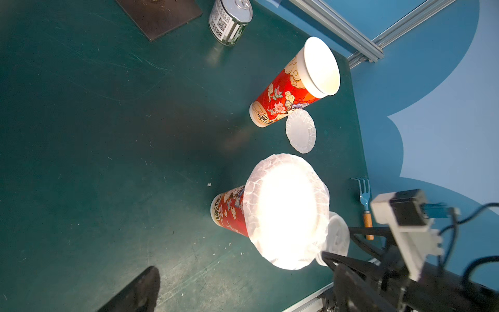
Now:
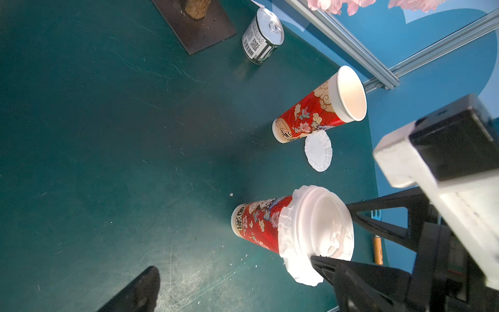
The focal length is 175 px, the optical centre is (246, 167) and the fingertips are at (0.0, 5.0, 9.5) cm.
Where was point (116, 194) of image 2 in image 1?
[80, 195]
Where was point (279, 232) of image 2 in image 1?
[245, 218]
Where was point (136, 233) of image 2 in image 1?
[107, 232]
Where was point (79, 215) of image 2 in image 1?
[42, 220]
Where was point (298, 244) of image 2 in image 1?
[262, 227]
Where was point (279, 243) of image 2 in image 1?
[247, 228]
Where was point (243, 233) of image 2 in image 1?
[221, 222]
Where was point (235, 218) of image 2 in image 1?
[213, 208]
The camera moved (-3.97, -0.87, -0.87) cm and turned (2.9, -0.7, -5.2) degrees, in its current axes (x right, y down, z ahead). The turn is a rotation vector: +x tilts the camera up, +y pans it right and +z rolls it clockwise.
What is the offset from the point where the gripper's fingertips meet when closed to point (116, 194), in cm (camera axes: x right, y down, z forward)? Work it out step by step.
In image 1: (80, 195)
Lens distortion: small
With the camera's turn undone = (80, 195) rotated by (-2.9, 0.7, 5.2) degrees = (81, 189)
Shift in x = 81 - 116 = -35 px
Pixels from centre = 81 - 246 = -165 px
Depth = (focal length * move right - pixels from centre * move ahead) / shift = (175 * (-3.97) - (-165) * (-0.87)) / (-35) = (-694.75 - 143.55) / (-35) = -838.3 / (-35) = 24.0 cm
Right of the camera ~ -17.9 cm
Down from the camera ~ 3.4 cm
From the fingertips = (right, down, depth) - fingertips = (-17.9, 3.4, 24.0) - (0.0, 5.0, 9.5) = (-17.9, -1.6, 14.5) cm
Is that point where the fingertips would close? no
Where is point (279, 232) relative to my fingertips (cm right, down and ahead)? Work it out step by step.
In image 1: (245, 218)
Lens distortion: small
With the camera's turn undone = (245, 218) rotated by (-2.9, 0.7, 5.2) degrees = (242, 228)
Shift in x = 242 - 279 = -37 px
Pixels from centre = 242 - 246 = -4 px
Depth = (focal length * move right - pixels from centre * move ahead) / shift = (175 * (-3.97) - (-4) * (-0.87)) / (-37) = (-694.75 - 3.48) / (-37) = -698.23 / (-37) = 18.9 cm
Right of the camera ~ 3.6 cm
Down from the camera ~ 6.6 cm
From the fingertips = (right, down, depth) - fingertips = (3.6, 6.6, 18.9) - (0.0, 5.0, 9.5) = (3.6, 1.6, 9.4) cm
Is that point where the fingertips would close? no
